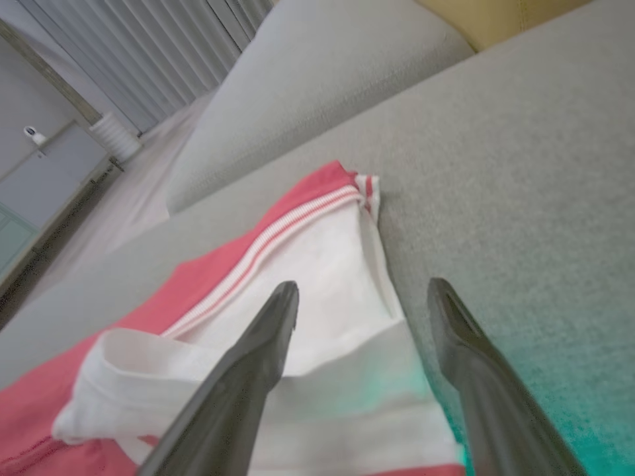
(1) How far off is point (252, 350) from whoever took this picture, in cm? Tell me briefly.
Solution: I'd estimate 7.9 cm.
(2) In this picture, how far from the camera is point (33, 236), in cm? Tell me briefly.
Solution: Estimated at 217.0 cm.
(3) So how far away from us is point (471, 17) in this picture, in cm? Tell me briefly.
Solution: About 44.3 cm.
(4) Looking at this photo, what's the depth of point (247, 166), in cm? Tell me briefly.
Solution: Approximately 52.4 cm.
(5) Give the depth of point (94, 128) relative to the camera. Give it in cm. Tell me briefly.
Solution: Somewhere near 304.9 cm.
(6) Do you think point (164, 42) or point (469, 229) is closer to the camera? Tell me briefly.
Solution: Point (469, 229) is closer to the camera.
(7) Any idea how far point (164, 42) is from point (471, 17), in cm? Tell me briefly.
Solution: Roughly 364.4 cm.
